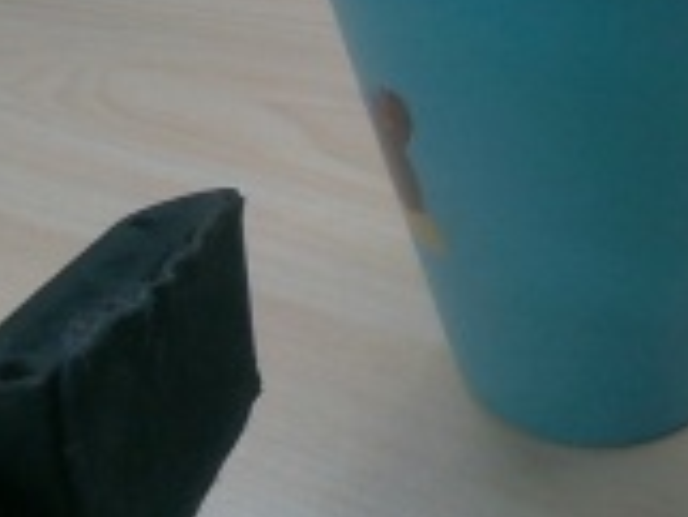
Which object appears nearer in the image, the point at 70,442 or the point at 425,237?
the point at 70,442

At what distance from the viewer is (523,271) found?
0.468ft

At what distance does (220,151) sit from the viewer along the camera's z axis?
0.915 feet

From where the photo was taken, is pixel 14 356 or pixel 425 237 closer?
pixel 14 356

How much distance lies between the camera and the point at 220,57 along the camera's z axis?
326 millimetres

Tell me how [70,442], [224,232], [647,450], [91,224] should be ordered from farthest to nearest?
[91,224]
[647,450]
[224,232]
[70,442]

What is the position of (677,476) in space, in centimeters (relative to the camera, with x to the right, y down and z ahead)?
(6.0, 4.0, 16.3)

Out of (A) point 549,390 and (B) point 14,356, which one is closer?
(B) point 14,356

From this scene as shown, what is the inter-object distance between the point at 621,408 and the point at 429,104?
71 mm

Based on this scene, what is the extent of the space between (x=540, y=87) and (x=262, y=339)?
0.115m

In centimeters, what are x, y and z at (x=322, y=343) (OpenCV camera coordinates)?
(-0.4, 1.8, 21.0)

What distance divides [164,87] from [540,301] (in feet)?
0.663

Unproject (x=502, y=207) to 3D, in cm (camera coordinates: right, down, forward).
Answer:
(2.3, -0.7, 13.4)

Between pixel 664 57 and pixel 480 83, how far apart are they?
24 millimetres

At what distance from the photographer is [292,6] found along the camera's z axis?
1.142 ft

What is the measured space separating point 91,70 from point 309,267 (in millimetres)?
148

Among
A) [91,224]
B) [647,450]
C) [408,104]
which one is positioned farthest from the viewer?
[91,224]

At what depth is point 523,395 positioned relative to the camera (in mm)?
168

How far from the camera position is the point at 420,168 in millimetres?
140

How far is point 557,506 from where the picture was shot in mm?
165

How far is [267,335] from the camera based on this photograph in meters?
0.216

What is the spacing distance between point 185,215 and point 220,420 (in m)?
0.020

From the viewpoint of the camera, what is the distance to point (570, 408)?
6.49 inches
